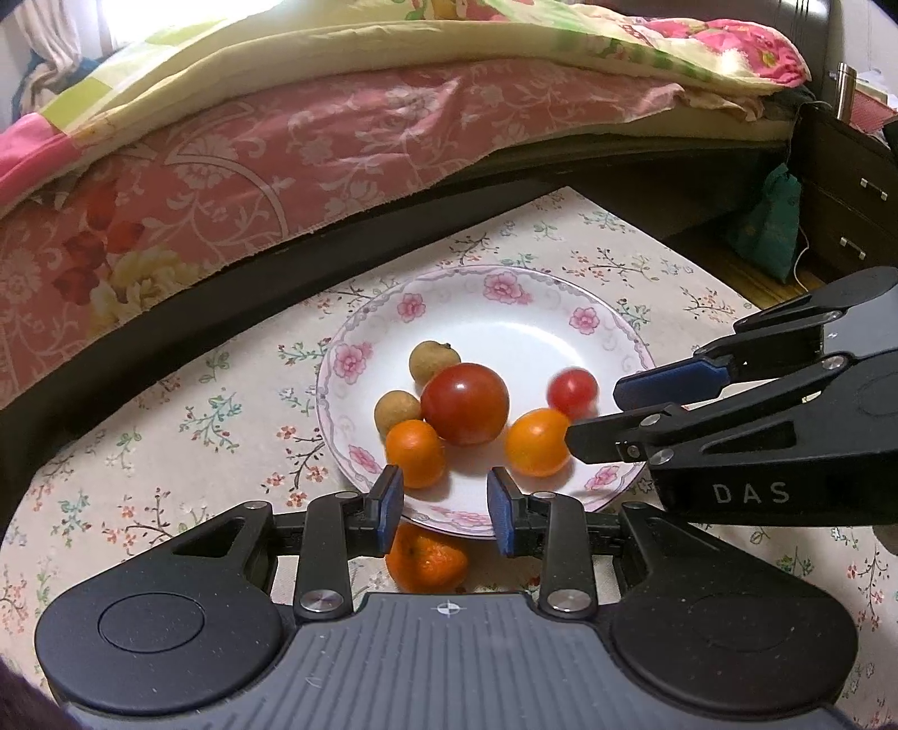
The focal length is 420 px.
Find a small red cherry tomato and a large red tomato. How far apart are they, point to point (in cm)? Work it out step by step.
Small red cherry tomato: pixel (573, 392), depth ~ 20.6 cm
Large red tomato: pixel (464, 403), depth ~ 19.5 cm
Offset across the image ~ 5.6 cm
Depth offset = 20.6 - 19.5 = 1.1 cm
Distance = sqrt(offset across the image**2 + depth offset**2) = sqrt(5.6**2 + 1.1**2) = 5.7 cm
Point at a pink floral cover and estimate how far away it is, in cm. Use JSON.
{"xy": [281, 152], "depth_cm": 24.5}
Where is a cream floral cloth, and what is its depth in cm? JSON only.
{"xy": [169, 427], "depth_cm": 23.5}
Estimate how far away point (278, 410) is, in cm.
24.5
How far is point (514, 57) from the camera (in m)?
0.31
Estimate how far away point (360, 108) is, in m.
0.26
